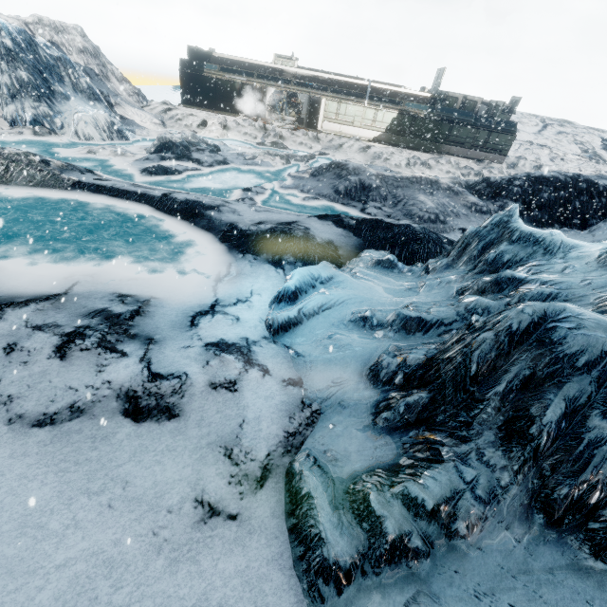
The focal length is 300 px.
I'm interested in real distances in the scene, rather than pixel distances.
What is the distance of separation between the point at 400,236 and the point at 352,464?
9.12 meters

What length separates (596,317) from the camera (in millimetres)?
3535

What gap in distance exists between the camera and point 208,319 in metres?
7.24

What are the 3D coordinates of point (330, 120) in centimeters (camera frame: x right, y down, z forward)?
(264, -1781, 2961)

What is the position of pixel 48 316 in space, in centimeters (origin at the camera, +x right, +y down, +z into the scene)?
(-545, 27, 650)

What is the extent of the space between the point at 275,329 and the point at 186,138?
17.7 m

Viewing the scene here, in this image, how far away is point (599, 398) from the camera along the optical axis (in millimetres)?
3078

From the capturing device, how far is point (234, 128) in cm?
2675

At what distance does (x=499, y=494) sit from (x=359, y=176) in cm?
1673

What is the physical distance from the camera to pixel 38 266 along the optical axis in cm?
844

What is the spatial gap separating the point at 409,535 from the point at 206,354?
4.50 metres

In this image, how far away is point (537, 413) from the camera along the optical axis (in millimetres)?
3256

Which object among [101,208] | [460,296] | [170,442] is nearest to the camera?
[170,442]

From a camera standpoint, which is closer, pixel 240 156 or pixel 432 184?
pixel 432 184

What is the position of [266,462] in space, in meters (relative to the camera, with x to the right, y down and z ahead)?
(-0.58, 2.47, 4.71)

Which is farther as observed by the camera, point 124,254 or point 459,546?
point 124,254

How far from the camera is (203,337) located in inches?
262

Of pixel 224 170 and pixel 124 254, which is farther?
pixel 224 170

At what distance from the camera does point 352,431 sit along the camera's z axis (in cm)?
495

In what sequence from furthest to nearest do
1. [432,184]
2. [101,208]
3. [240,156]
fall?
[240,156] → [432,184] → [101,208]

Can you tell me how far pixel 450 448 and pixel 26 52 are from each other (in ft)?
101

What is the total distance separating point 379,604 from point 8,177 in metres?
17.3

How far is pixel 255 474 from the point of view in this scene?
15.0 ft
